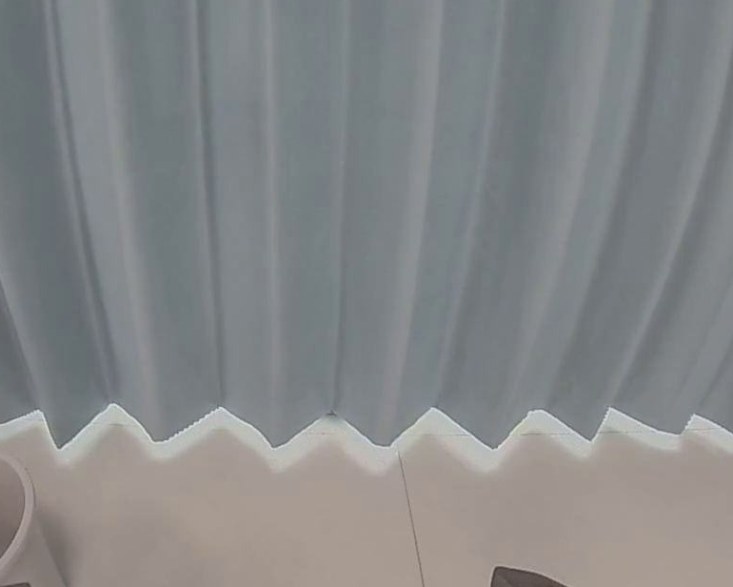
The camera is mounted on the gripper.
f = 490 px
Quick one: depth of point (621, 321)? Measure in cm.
76.7
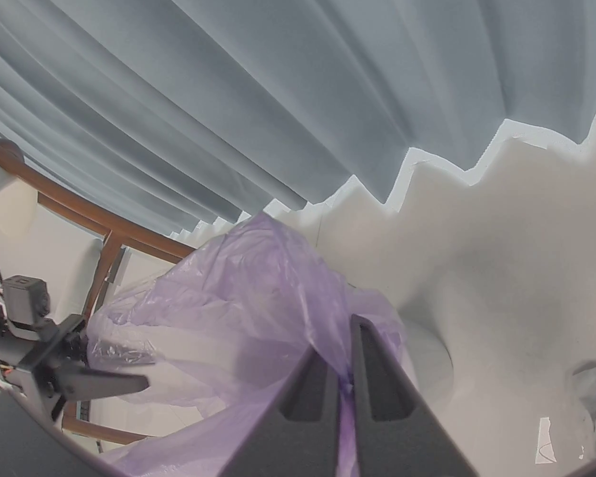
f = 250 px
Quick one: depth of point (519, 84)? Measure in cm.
24.0
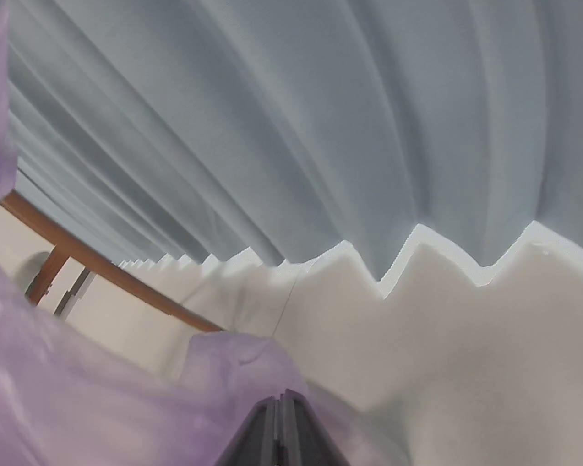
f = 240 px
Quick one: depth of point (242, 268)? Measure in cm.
65.8
